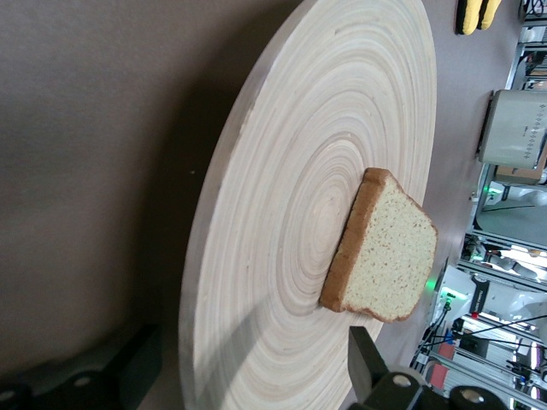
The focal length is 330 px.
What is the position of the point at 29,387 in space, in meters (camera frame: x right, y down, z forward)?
(-0.076, 0.055, 0.101)

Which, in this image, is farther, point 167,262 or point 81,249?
point 167,262

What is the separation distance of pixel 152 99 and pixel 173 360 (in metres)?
0.119

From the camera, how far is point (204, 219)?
0.320 ft

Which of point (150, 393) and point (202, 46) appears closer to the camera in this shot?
point (202, 46)

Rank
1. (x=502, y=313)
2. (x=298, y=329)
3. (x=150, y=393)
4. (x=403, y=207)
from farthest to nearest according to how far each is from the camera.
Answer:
(x=502, y=313) → (x=403, y=207) → (x=298, y=329) → (x=150, y=393)

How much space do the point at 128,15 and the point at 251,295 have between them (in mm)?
124

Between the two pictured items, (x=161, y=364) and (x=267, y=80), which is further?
(x=161, y=364)

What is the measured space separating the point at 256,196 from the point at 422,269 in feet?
0.825

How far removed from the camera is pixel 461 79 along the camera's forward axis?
597mm

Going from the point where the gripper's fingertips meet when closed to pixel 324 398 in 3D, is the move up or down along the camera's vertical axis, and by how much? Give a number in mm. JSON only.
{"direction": "down", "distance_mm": 88}

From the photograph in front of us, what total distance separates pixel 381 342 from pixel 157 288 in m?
0.502

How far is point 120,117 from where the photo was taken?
0.107 meters

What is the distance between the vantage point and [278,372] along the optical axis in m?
0.206

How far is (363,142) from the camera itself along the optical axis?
0.807 feet

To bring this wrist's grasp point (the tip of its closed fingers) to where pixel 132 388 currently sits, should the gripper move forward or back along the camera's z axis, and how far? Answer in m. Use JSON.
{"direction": "back", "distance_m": 0.041}

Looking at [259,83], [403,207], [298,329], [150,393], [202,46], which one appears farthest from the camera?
[403,207]

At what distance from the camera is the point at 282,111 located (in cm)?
13.3

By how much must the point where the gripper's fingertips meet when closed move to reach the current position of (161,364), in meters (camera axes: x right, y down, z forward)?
(-0.042, 0.010, -0.013)

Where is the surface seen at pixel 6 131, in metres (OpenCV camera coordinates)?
(-0.069, -0.020, 0.084)

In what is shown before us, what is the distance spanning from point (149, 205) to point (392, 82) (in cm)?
19.7

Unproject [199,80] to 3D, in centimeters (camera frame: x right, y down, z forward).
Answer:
(-3.0, -5.0, 13.0)

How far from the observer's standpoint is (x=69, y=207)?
101mm

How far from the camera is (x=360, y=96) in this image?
21.2 cm

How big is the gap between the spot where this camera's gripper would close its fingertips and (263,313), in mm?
17

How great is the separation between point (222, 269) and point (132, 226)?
0.121 ft

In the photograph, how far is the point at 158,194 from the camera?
0.127 meters
